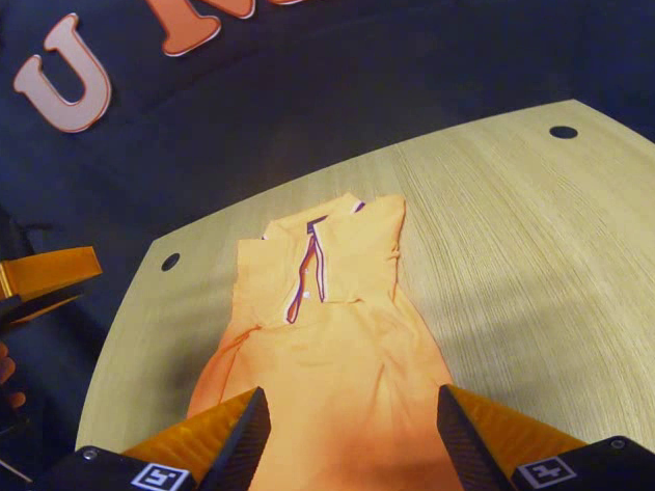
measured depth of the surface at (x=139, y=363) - 17.8 in
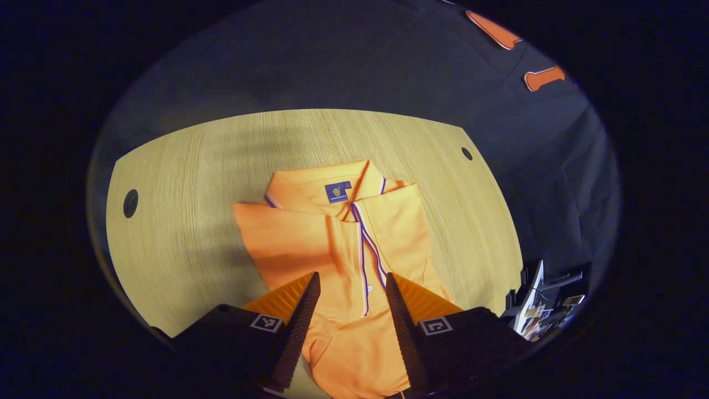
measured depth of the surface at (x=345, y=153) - 12.0 in
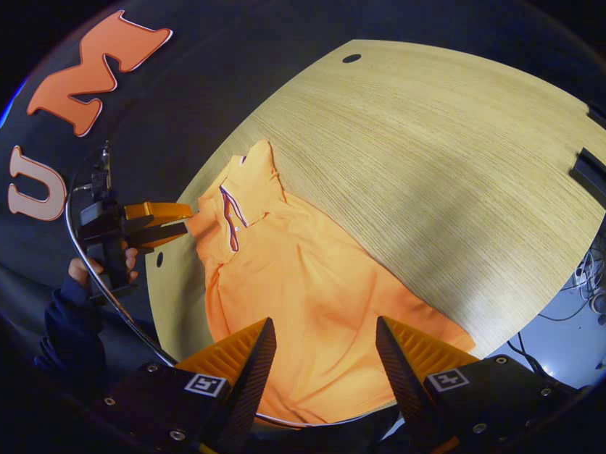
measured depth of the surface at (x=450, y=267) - 7.6 in
